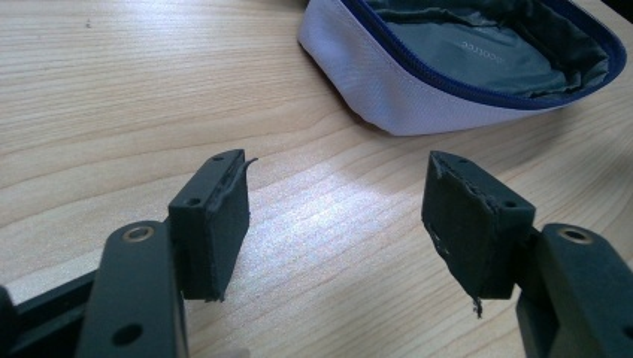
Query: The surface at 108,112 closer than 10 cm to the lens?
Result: No
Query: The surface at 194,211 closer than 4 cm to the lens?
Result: No
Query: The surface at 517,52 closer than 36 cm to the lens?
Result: Yes
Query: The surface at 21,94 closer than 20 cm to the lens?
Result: Yes
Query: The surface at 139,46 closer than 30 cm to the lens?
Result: Yes
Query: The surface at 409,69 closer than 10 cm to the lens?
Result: No
